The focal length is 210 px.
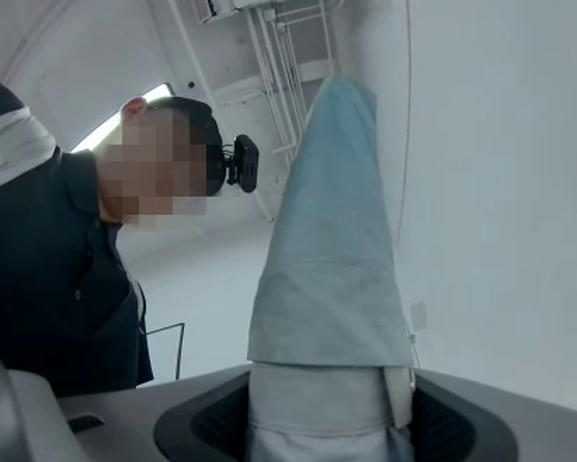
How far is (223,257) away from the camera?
7.256 feet

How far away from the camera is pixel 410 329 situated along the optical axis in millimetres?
1109

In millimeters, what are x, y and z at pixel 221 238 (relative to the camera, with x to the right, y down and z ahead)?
(-760, 69, 2434)

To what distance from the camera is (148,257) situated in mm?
2665

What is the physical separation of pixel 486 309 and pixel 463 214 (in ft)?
1.212

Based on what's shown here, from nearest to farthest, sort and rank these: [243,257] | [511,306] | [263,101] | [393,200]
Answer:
1. [511,306]
2. [393,200]
3. [263,101]
4. [243,257]

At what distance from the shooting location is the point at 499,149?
38.8 cm

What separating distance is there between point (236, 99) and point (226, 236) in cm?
137.7

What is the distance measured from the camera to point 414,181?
0.964 meters

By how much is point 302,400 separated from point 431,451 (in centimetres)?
6.0

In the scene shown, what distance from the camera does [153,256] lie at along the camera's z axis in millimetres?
2643

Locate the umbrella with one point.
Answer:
(329, 301)

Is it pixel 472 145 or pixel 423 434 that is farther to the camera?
pixel 472 145

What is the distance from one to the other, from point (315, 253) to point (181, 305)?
2.250m

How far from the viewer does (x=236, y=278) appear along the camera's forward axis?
1971 millimetres

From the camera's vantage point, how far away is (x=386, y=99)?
1.022 metres

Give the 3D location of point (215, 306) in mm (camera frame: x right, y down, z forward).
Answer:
(-670, 654, 1834)

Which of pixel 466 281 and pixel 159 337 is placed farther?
pixel 159 337
